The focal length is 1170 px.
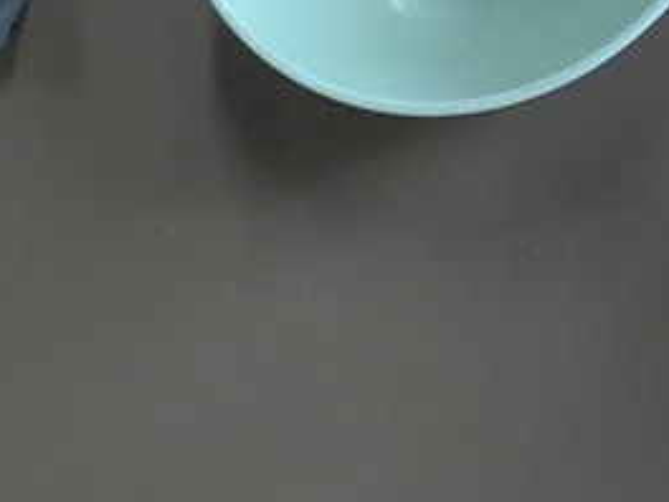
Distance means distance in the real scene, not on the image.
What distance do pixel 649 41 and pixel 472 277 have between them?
0.078m

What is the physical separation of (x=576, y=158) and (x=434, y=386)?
72mm

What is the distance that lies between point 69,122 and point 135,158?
25 millimetres

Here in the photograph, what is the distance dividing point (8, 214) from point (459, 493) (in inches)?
6.25

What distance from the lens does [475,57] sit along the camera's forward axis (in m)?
0.302

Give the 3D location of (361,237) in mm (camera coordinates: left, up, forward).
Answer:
(-7, 4, 328)

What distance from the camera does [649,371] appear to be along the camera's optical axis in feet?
1.006

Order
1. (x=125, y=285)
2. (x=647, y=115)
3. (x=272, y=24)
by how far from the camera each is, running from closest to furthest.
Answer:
(x=272, y=24) → (x=647, y=115) → (x=125, y=285)

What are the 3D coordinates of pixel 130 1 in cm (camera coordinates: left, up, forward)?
(6.2, 7.6, 35.2)

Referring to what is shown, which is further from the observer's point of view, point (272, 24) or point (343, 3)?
point (343, 3)

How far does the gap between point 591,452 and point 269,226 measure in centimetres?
10.7

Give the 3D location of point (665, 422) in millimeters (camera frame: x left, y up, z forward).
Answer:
(-84, -43, 305)

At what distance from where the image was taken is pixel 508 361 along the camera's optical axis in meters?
0.316

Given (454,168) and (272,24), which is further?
(454,168)

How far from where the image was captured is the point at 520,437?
31.4 cm

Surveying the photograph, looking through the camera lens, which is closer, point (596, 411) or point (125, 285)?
point (596, 411)

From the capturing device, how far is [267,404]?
1.090ft

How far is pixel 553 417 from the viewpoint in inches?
12.28

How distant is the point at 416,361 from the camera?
322mm

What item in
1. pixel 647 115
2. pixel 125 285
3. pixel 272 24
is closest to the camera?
pixel 272 24

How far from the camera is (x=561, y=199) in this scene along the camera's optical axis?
1.035ft

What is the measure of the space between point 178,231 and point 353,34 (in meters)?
0.081

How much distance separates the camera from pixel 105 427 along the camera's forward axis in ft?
1.129
